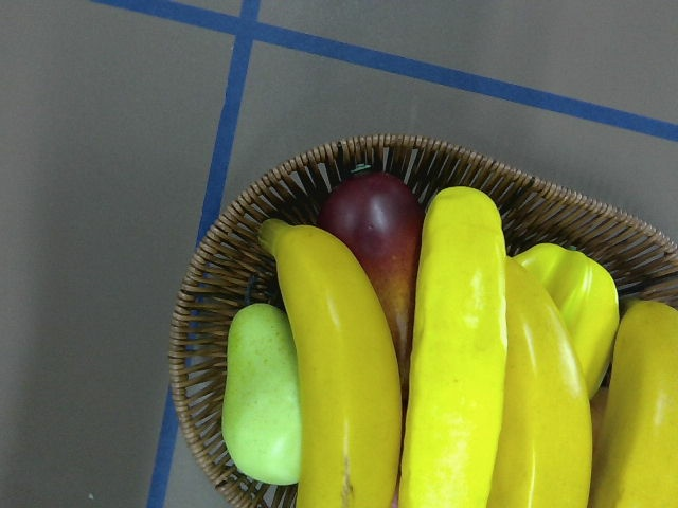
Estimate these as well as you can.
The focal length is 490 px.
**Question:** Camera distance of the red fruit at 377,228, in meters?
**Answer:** 0.237 meters

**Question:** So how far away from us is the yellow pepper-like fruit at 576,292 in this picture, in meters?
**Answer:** 0.252 meters

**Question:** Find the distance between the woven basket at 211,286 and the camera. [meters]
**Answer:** 0.262 meters

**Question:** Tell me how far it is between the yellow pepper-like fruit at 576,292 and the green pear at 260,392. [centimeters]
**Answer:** 16.8 centimeters

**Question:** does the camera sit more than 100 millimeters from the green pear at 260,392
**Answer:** yes

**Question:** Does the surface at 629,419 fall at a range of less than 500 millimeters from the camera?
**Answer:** yes

